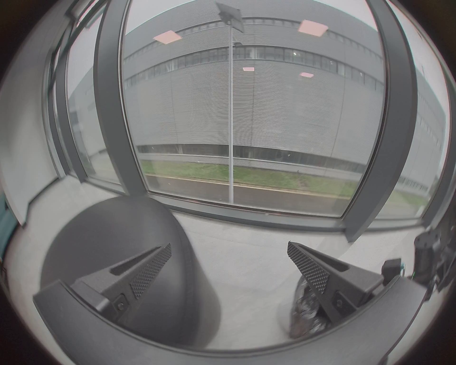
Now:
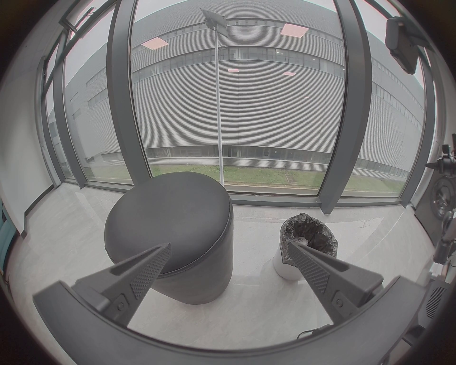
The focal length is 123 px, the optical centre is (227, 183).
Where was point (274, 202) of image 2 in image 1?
[288, 224]
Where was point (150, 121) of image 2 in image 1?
[140, 115]
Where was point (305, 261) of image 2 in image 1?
on the gripper
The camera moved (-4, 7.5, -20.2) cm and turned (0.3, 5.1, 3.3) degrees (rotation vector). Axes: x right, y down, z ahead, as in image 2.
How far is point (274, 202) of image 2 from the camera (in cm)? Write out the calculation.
In image 1: (288, 224)
Lens distortion: too large to triangulate
Estimated depth ≈ 85.6 cm
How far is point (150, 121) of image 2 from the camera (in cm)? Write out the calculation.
In image 1: (140, 115)
Lens distortion: too large to triangulate
Estimated depth ≈ 72.7 cm
